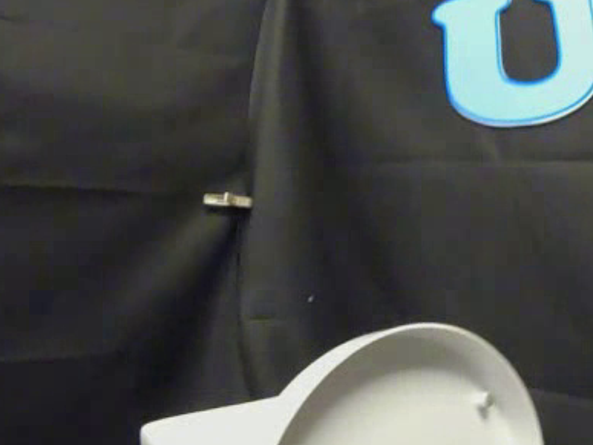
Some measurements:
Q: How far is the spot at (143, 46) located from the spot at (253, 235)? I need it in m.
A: That's roughly 0.604 meters.
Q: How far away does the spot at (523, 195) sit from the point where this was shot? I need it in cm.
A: 72.5 centimeters or so.
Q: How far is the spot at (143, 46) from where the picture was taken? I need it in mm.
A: 1120 millimeters or so.
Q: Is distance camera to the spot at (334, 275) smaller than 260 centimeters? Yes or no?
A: yes
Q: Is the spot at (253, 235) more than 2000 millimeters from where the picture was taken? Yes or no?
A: no
